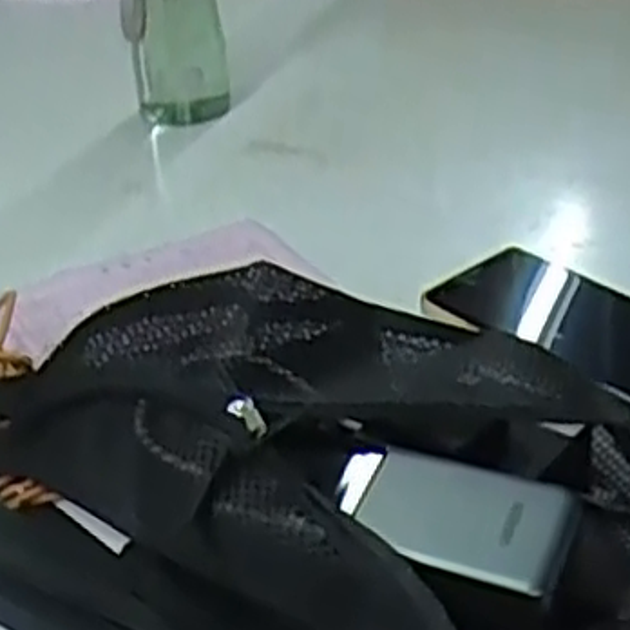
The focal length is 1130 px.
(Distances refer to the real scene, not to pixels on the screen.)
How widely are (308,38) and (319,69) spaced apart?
33 millimetres

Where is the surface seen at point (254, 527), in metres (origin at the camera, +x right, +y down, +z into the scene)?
(-0.022, 0.077, 0.403)

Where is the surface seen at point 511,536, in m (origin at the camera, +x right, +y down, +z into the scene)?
(0.068, 0.077, 0.390)

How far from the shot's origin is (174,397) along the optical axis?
0.435 metres

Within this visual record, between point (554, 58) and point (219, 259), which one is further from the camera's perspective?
point (554, 58)

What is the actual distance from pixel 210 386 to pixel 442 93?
71.6cm

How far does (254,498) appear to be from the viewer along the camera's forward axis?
0.404 metres

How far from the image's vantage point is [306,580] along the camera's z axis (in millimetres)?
399

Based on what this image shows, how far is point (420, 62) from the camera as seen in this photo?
1.091 m

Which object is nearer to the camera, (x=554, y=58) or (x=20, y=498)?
(x=20, y=498)

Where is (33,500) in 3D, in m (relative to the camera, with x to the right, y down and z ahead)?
(-0.124, 0.081, 0.484)

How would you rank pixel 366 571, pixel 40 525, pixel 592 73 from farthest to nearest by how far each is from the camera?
1. pixel 592 73
2. pixel 40 525
3. pixel 366 571

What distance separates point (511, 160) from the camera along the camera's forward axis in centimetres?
113.7

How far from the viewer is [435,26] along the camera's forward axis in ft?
3.595

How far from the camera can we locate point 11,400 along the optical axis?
0.510 metres

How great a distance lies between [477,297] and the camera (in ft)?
1.987

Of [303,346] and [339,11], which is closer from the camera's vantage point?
[303,346]

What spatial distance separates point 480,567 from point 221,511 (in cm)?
9.6

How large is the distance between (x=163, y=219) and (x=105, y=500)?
316 millimetres

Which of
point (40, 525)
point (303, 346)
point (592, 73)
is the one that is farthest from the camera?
point (592, 73)

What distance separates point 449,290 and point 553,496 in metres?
0.220

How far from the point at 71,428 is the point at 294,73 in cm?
71.9

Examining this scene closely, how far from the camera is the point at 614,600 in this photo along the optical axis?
411mm
